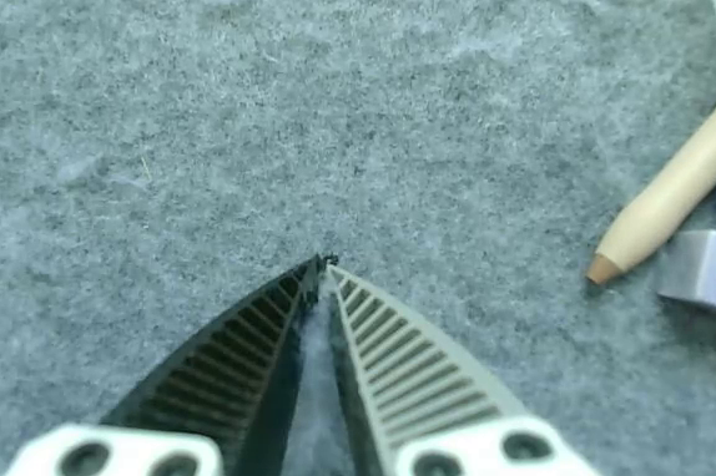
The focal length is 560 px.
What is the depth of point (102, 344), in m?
0.13
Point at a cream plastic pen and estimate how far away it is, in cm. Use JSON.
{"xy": [646, 223], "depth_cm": 12.5}
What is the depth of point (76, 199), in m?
0.13
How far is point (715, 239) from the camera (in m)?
0.12
